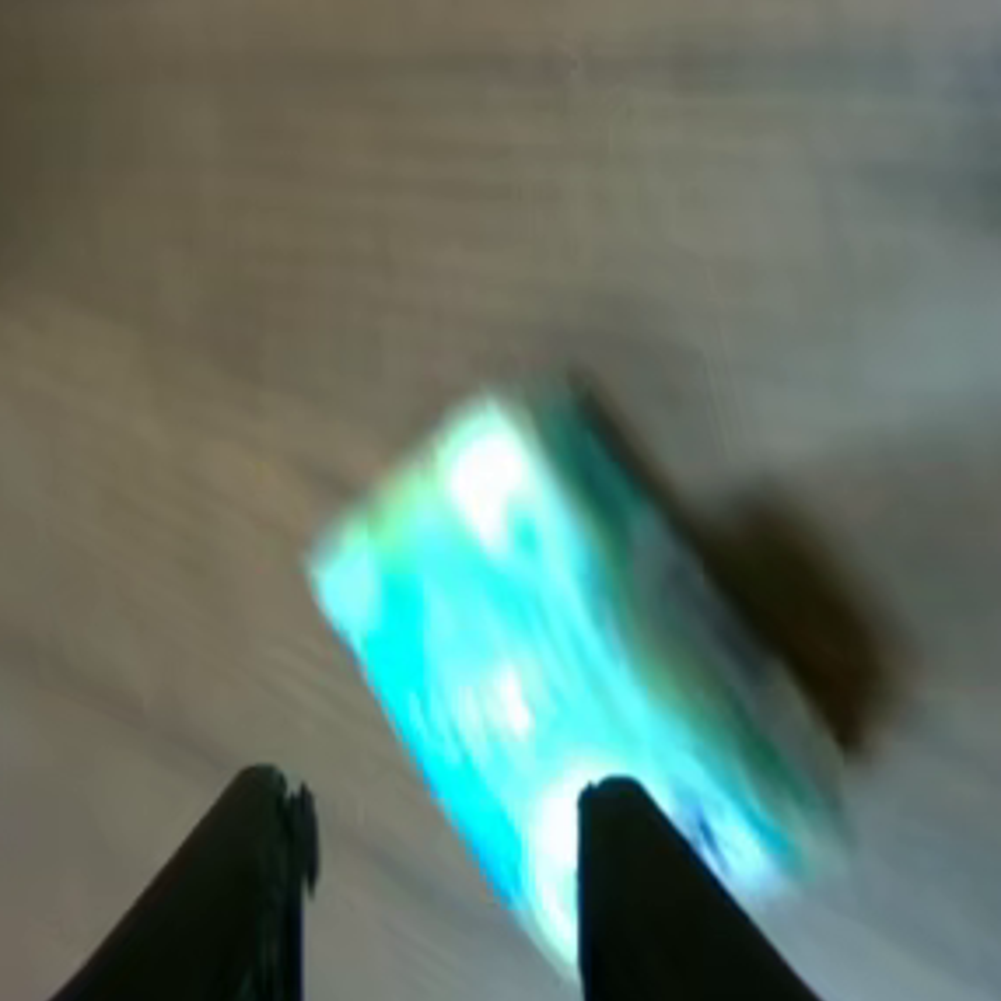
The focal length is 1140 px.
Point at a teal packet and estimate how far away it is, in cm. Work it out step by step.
Pixel: (568, 670)
Endpoints: (436, 790), (707, 586)
Size in pixels = √((707 - 436)² + (790 - 586)²) = 339 px
Actual size ≈ 4.8 cm
Depth = focal length · actual size / size in pixels = 1140 · 4.8 / 339 = 16.1 cm
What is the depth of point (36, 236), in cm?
24.5
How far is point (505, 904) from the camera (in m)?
0.205
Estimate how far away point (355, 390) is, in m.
0.208
